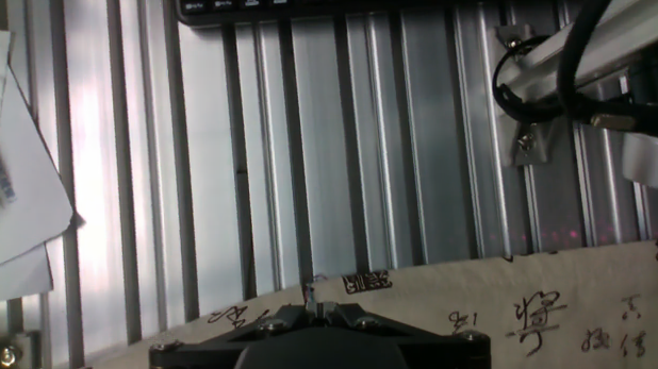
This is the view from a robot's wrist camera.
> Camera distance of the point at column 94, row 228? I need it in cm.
33.2 cm.
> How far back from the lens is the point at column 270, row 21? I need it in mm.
342 mm.
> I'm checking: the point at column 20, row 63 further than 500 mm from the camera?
No.
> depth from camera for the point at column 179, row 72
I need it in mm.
340 mm.
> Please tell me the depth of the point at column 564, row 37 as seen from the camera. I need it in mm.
245 mm.
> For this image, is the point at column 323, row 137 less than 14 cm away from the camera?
No.
